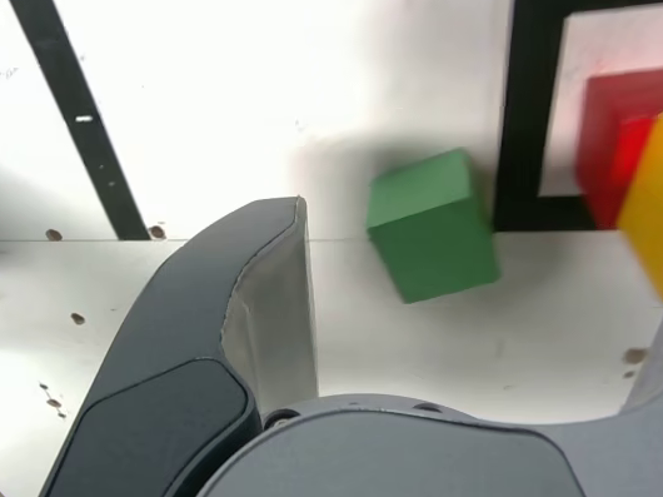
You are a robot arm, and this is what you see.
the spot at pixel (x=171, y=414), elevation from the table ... 0.154 metres
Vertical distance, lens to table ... 0.190 metres
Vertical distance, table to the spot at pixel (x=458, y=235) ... 0.041 metres
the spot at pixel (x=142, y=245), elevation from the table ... 0.000 metres
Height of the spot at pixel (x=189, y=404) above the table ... 0.152 metres
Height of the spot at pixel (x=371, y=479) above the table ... 0.162 metres
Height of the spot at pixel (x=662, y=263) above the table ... 0.071 metres
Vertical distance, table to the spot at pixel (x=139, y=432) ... 0.157 metres
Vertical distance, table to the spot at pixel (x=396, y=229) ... 0.041 metres
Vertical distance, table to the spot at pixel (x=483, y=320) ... 0.000 metres
